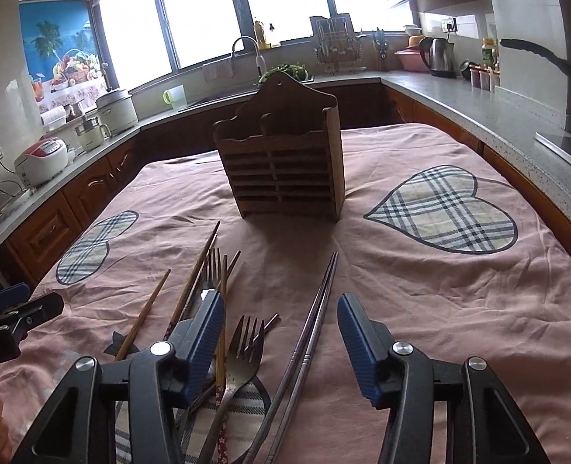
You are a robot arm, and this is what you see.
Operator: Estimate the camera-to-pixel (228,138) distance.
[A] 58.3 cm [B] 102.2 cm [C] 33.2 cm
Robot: [C] 33.2 cm
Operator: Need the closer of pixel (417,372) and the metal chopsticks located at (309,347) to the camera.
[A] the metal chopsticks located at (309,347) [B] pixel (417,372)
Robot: [B] pixel (417,372)
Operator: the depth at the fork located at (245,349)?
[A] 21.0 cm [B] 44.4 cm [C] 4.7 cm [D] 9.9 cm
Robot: [A] 21.0 cm
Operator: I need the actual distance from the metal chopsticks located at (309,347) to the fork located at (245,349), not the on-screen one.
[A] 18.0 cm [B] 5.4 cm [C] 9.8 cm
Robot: [B] 5.4 cm
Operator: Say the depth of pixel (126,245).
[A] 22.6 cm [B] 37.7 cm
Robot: [B] 37.7 cm
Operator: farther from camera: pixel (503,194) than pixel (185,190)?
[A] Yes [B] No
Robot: [B] No
